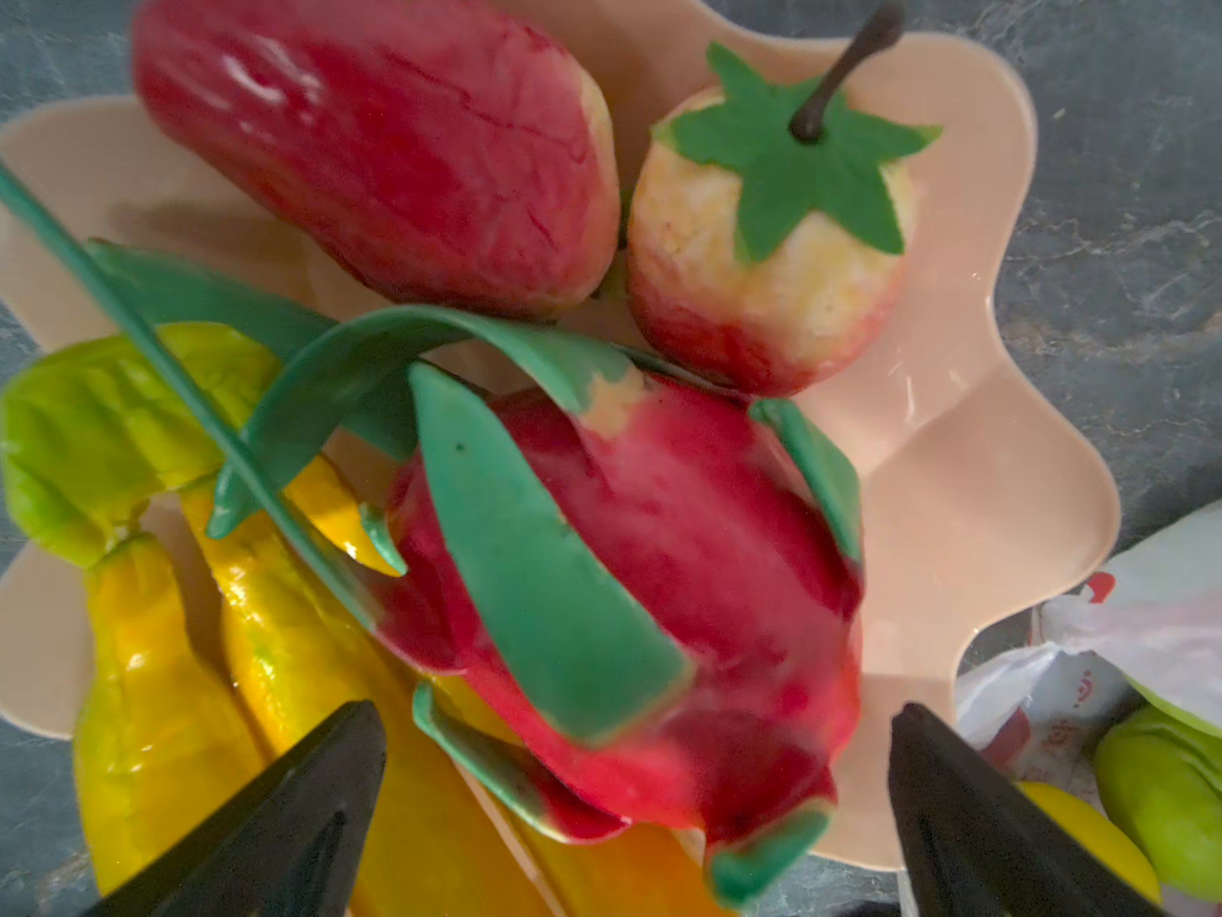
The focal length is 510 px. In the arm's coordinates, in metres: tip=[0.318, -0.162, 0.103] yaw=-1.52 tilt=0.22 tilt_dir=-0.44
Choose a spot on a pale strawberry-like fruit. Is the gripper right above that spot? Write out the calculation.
Pale strawberry-like fruit: at (767, 302)
Going straight down, the gripper lands at: (624, 739)
Gap right in the image ≈ 0.027 m
Gap up in the image ≈ 0.073 m
Image right, in the arm's axes = (cos(yaw), sin(yaw)) = (cos(-1.52), sin(-1.52)) = (0.051, -0.999)
Image up, in the arm's axes = (-sin(yaw), cos(yaw)) = (0.999, 0.051)
Move = gap right × image right + gap up × image up = 0.027 × (0.051, -0.999) + 0.073 × (0.999, 0.051) = (0.074, -0.023) m
Goal = tip + move = (0.318, -0.162) + (0.074, -0.023) = (0.392, -0.185) m
Distance to move = √(0.074² + (-0.023)²) = 0.077 m
Lined up (within 0.02 m)? 0.077 ≥ 0.02, so no
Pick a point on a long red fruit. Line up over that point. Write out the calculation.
Long red fruit: at (377, 144)
Going straight down, the gripper lands at: (624, 739)
Gap right in the image ≈ -0.034 m
Gap up in the image ≈ 0.093 m
Image right, in the arm's axes = (cos(yaw), sin(yaw)) = (cos(-1.52), sin(-1.52)) = (0.051, -0.999)
Image up, in the arm's axes = (-sin(yaw), cos(yaw)) = (0.999, 0.051)
Move = gap right × image right + gap up × image up = -0.034 × (0.051, -0.999) + 0.093 × (0.999, 0.051) = (0.091, 0.039) m
Goal = tip + move = (0.318, -0.162) + (0.091, 0.039) = (0.409, -0.123) m
Distance to move = √(0.091² + 0.039²) = 0.099 m
Lined up before the move (within 0.02 m)? 0.099 ≥ 0.02, so no
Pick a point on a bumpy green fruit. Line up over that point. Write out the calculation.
Bumpy green fruit: at (1216, 798)
Going straight down, the gripper lands at: (624, 739)
Gap right in the image ≈ 0.227 m
Gap up in the image ≈ -0.097 m
Image right, in the arm's axes = (cos(yaw), sin(yaw)) = (cos(-1.52), sin(-1.52)) = (0.051, -0.999)
Image up, in the arm's axes = (-sin(yaw), cos(yaw)) = (0.999, 0.051)
Move = gap right × image right + gap up × image up = 0.227 × (0.051, -0.999) + (-0.097) × (0.999, 0.051) = (-0.085, -0.232) m
Goal = tip + move = (0.318, -0.162) + (-0.085, -0.232) = (0.233, -0.394) m
Distance to move = √((-0.085)² + (-0.232)²) = 0.247 m
Lined up before the move (within 0.02 m)? 0.247 ≥ 0.02, so no
